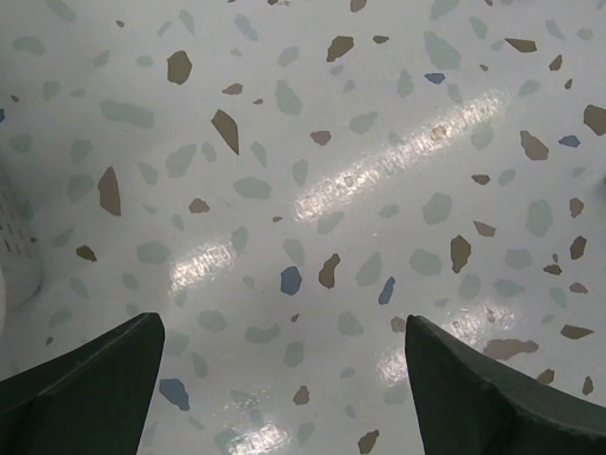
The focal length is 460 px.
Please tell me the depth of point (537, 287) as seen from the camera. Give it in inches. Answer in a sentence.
From the lens, point (537, 287) is about 10.0 inches away.
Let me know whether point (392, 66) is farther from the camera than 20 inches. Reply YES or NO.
NO.
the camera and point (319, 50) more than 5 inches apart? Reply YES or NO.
YES.
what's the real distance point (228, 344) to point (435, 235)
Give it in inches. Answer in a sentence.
The Euclidean distance from point (228, 344) to point (435, 235) measures 5.1 inches.
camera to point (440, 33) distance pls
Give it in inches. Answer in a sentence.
The depth of point (440, 33) is 10.4 inches.
